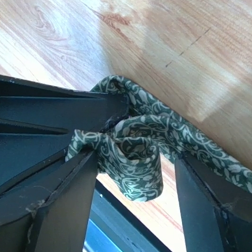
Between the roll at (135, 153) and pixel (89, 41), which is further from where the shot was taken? The more distant is pixel (89, 41).
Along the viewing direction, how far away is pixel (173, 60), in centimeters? Approximately 12.6 cm.
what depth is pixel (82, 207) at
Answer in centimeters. Maybe 13.3 cm.
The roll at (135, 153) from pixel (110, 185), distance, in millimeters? Somewhere around 160 mm.
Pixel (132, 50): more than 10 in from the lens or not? no
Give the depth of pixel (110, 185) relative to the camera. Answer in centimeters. I'd estimate 29.4 cm.
